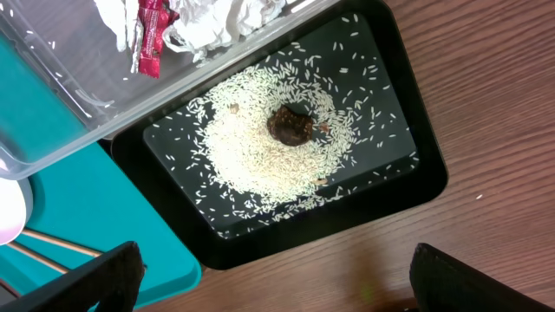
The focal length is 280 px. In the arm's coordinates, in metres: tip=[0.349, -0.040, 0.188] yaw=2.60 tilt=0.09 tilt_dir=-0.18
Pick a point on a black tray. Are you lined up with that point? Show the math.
Black tray: at (376, 202)
Spot straight below the gripper: (293, 102)
Offset right in the picture ≈ 0.089 m
Offset up in the picture ≈ -0.097 m
Picture right, in the arm's axes = (cos(yaw), sin(yaw)) = (cos(2.60), sin(2.60)) = (-0.857, 0.516)
Picture up, in the arm's axes = (-sin(yaw), cos(yaw)) = (-0.516, -0.857)
Move = offset right × picture right + offset up × picture up = 0.089 × (-0.857, 0.516) + (-0.097) × (-0.516, -0.857) = (-0.026, 0.129) m
Target = tip + move = (0.349, -0.040) + (-0.026, 0.129) = (0.323, 0.089) m
Distance to move = √((-0.026)² + 0.129²) = 0.132 m
Lined up (within 0.02 m)? 0.132 ≥ 0.02, so no
